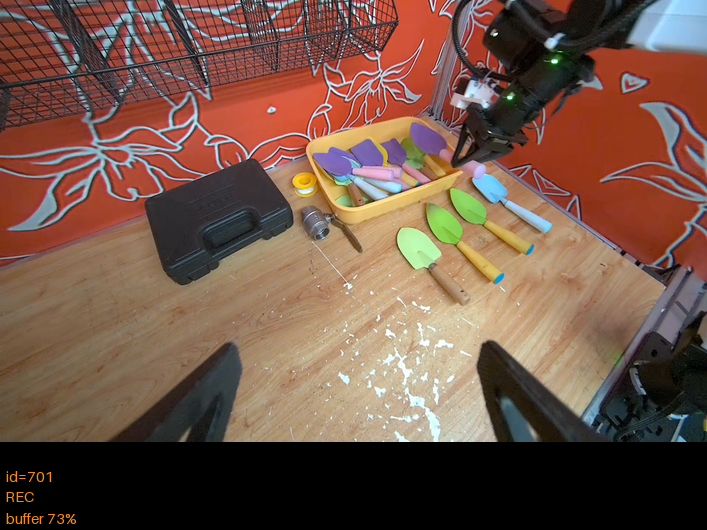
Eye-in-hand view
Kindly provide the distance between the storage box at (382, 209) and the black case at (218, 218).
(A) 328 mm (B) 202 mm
(A)
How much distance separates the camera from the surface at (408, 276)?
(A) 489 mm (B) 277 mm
(A)
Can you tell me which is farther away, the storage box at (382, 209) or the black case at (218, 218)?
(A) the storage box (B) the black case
(A)
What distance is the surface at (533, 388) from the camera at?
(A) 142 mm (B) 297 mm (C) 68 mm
(C)
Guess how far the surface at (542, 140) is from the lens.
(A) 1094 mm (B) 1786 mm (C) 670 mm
(C)
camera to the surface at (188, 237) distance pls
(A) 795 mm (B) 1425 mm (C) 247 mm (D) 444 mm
(D)
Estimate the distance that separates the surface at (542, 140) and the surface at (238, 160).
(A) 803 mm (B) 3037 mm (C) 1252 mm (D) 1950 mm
(A)
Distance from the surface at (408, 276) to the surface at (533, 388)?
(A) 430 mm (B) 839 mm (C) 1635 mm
(A)
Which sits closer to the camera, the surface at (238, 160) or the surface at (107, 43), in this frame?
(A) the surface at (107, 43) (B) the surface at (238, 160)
(A)
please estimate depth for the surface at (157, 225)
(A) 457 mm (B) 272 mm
(A)
